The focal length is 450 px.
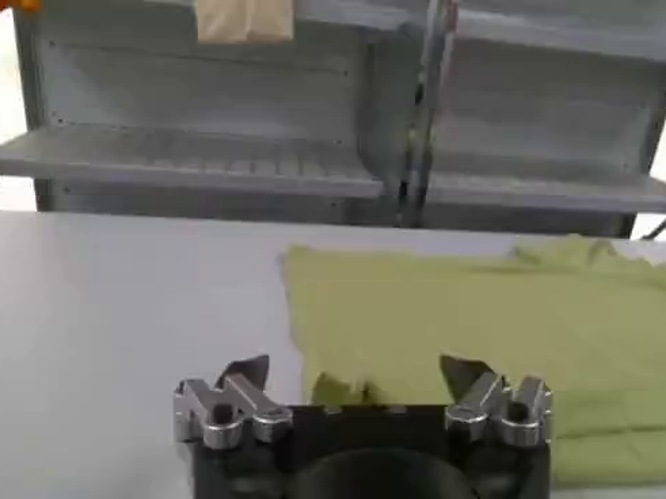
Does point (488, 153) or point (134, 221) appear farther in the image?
point (488, 153)

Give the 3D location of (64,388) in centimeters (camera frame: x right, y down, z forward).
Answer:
(-16.7, 8.6, 27.3)

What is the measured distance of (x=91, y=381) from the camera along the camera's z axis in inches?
11.09

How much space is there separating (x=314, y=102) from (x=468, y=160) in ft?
1.61

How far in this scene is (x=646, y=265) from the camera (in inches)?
22.01

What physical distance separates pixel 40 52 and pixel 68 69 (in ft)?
0.25

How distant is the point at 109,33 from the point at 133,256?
101.0 cm

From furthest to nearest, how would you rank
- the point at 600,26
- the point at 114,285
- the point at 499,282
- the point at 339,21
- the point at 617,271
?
1. the point at 600,26
2. the point at 339,21
3. the point at 617,271
4. the point at 499,282
5. the point at 114,285

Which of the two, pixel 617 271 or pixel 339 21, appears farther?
pixel 339 21

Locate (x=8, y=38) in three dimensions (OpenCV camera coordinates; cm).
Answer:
(-87.8, -57.1, 120.3)

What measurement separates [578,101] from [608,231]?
481mm

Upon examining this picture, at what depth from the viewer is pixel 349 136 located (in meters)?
1.36

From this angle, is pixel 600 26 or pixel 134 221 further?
pixel 600 26

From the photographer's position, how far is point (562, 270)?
1.710 feet

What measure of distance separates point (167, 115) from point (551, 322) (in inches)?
46.58

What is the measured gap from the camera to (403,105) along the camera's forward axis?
945 mm

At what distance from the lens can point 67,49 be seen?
3.852ft

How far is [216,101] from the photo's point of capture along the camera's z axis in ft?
4.18

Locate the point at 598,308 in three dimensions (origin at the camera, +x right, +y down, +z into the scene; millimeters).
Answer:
(263, 59, 442)

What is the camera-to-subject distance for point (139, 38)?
46.76 inches

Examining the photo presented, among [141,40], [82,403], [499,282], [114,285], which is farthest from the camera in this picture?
[141,40]

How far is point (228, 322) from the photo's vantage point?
360 mm

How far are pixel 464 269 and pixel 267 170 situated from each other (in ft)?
2.17
